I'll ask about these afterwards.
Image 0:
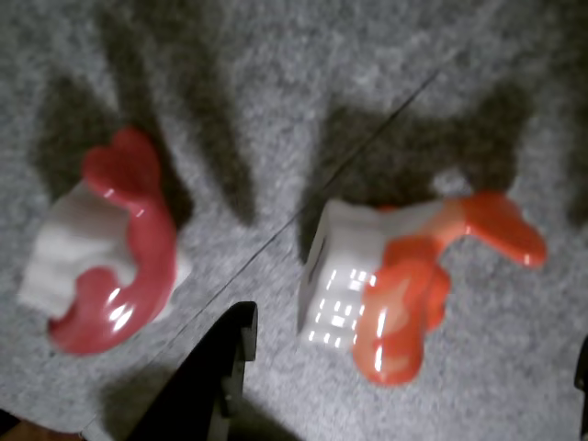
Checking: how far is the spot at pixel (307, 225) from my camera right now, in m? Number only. 0.16
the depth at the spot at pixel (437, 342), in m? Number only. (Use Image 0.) 0.19
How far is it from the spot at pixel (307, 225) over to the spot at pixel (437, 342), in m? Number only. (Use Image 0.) 0.15
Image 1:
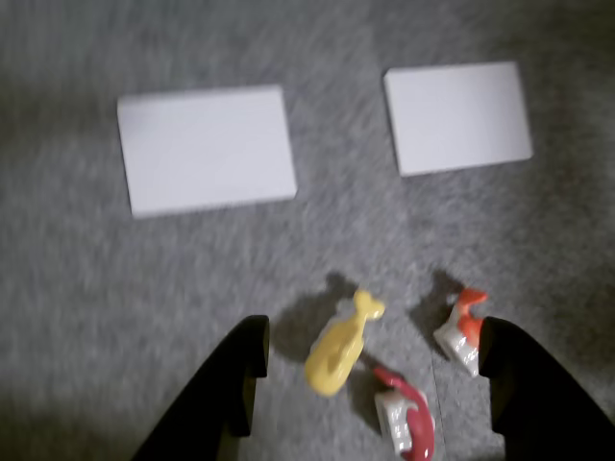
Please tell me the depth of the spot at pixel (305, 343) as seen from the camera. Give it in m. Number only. 0.27
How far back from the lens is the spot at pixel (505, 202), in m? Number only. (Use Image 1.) 0.29
